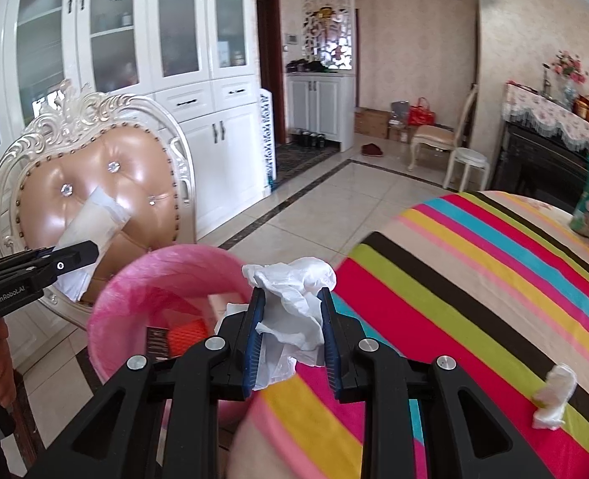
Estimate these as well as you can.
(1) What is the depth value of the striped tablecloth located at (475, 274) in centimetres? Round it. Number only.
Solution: 34
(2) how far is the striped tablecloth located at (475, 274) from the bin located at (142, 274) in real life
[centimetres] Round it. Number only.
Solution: 52
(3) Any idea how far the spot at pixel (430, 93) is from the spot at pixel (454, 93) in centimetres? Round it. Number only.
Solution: 37
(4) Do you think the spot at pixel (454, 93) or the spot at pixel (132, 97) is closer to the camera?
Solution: spot at pixel (132, 97)
